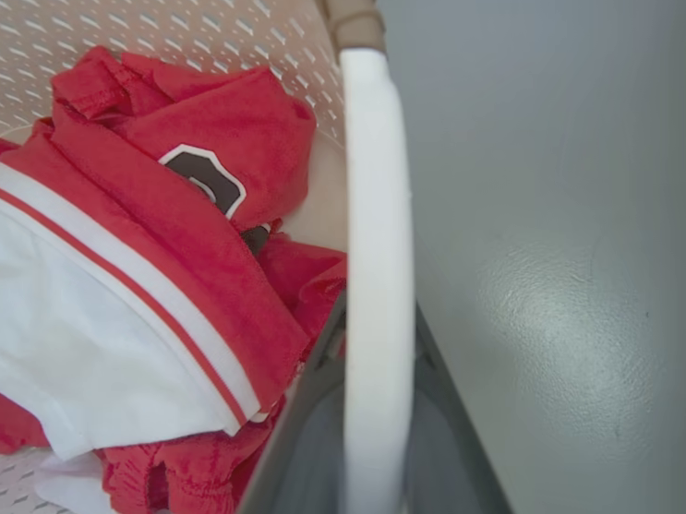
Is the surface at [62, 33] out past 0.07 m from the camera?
Yes
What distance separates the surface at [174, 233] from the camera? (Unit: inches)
Roughly 6.6 in from the viewpoint.
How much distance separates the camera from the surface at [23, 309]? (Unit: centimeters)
The depth is 16.5 cm.
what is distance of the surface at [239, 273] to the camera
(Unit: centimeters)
Close to 17.0 cm.
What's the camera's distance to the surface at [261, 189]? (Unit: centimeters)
It's about 18.6 cm away.
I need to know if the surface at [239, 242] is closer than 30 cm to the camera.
Yes
